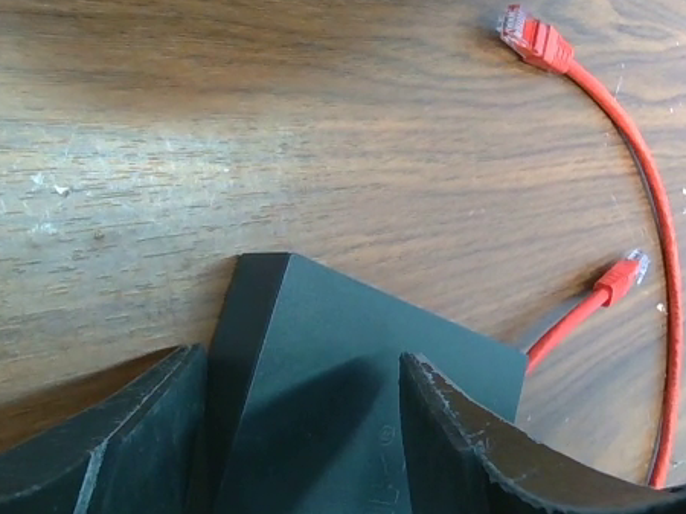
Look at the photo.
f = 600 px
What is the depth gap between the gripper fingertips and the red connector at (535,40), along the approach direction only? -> 128 millimeters
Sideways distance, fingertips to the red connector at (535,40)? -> 84 millimeters to the right
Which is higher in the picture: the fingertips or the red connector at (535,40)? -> the red connector at (535,40)
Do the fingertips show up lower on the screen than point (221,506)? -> no
